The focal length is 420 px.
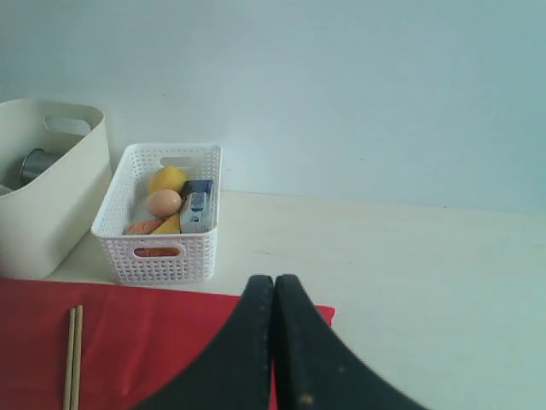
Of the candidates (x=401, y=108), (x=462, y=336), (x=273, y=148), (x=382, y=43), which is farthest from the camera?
(x=273, y=148)

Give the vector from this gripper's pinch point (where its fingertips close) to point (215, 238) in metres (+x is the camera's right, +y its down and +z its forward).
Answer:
(-0.071, 0.028, 0.404)

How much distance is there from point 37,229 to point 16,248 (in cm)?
3.3

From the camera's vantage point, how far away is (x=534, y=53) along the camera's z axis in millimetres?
532

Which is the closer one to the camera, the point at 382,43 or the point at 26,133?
the point at 382,43

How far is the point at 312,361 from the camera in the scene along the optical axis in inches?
2.94

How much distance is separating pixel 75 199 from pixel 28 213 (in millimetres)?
79

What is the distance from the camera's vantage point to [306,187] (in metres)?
0.70

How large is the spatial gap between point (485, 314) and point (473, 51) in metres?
0.33

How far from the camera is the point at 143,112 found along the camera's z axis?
64.4 centimetres

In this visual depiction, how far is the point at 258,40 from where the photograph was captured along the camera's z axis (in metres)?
0.56

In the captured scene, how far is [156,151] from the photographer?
669 mm

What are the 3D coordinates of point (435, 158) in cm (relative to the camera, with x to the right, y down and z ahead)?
(24.8, -4.6, 63.8)

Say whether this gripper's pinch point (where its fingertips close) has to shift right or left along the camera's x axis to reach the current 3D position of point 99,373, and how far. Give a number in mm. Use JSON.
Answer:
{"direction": "left", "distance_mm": 180}

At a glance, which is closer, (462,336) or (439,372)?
(439,372)

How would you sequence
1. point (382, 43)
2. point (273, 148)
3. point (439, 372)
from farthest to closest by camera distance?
point (273, 148), point (382, 43), point (439, 372)

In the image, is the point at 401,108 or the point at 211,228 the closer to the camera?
the point at 211,228

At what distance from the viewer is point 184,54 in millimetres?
580

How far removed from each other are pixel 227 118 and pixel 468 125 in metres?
0.35

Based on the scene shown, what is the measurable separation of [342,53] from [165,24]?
0.24m

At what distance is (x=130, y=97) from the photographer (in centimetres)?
63.1

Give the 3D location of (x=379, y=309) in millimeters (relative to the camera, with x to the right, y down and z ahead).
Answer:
(134, 149, 523)

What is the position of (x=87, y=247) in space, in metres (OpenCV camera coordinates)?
(-0.259, 0.082, 0.597)

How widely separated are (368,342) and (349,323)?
31mm

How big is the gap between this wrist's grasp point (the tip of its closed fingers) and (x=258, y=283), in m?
0.01

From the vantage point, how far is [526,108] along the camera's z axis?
0.58m

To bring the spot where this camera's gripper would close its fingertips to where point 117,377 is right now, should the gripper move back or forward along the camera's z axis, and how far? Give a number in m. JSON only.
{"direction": "forward", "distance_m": 0.318}
